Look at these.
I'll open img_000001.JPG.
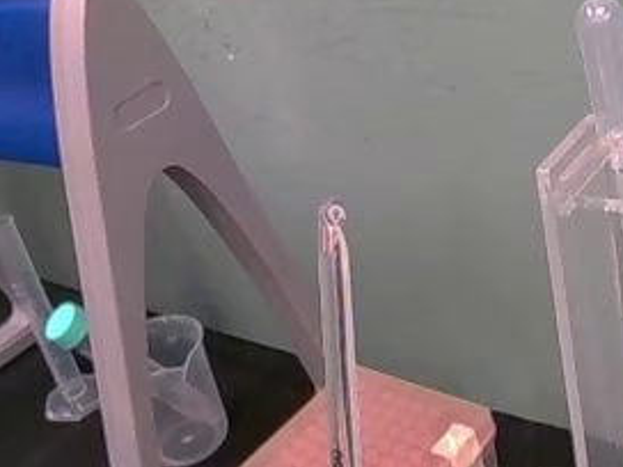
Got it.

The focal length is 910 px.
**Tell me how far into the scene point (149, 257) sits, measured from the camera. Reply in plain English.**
Its depth is about 1.168m.

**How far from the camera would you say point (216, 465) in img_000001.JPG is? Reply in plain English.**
Approximately 0.501m.

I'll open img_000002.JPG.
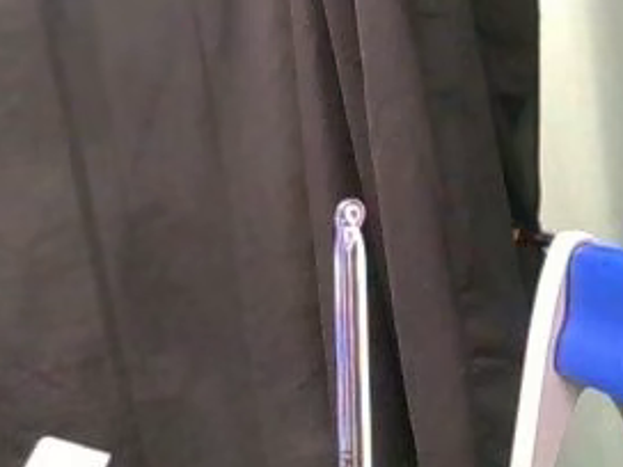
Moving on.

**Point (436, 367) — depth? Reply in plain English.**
That's 0.880m.

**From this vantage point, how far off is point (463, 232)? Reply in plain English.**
Somewhere near 0.881m.

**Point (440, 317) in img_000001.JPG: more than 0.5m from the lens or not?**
yes

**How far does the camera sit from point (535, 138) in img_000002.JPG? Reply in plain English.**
Looks like 1.148m.

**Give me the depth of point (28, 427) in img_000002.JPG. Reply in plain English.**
That's 1.194m.

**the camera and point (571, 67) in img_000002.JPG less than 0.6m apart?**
no

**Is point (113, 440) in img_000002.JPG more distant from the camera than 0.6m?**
yes

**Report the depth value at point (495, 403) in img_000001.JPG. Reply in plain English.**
It's 0.886m away.

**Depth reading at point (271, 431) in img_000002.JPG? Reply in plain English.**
Looks like 1.150m.

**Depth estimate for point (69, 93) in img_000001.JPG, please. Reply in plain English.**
Roughly 0.326m.

